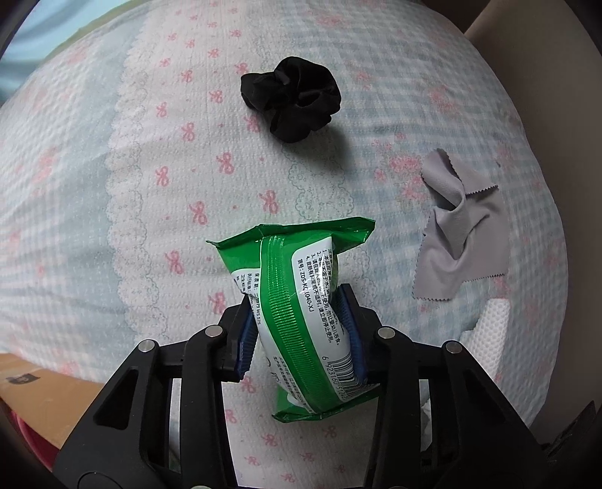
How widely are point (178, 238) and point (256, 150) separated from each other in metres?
0.079

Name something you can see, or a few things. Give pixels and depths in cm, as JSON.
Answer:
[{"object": "glossy green wipes pack", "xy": [301, 301], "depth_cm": 7.6}, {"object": "zigzag-edged grey cloth", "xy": [458, 233], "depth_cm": 14.0}, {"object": "quilted bed cover", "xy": [150, 150], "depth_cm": 13.8}, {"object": "ruffled black scrunchie", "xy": [291, 98], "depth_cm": 12.0}]

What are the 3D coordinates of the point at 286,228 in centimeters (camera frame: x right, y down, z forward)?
(-0.6, -0.1, 9.9)

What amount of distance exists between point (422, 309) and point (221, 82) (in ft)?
0.779

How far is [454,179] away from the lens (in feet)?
0.486

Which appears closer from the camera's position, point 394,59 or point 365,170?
point 365,170

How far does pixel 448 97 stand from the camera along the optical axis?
18.3 cm

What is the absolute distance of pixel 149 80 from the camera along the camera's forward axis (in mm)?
144

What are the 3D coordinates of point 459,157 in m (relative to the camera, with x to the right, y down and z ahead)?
(0.149, -0.070, 0.172)

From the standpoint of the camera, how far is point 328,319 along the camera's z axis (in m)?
0.075

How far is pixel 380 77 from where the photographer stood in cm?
17.2

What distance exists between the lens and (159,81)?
14.5 cm

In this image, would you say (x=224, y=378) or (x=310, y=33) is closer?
(x=224, y=378)

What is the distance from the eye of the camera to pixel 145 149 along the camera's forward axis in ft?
0.452

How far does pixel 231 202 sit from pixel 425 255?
5.57 inches

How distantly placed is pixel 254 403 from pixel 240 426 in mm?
29

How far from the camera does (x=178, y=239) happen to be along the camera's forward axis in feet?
0.445

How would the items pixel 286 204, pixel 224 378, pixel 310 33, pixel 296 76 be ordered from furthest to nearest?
pixel 310 33
pixel 286 204
pixel 296 76
pixel 224 378
